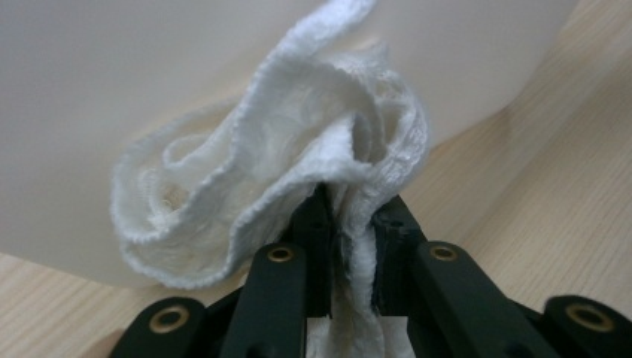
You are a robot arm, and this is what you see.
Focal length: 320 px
Q: Locate a crumpled white cloth and estimate the distance from the camera (cm). It may not be in the frame, in which case answer "can't see it".
A: [298, 172], 8cm
Q: What's the range from the camera to the surface at [228, 164]? Round it.
A: around 8cm
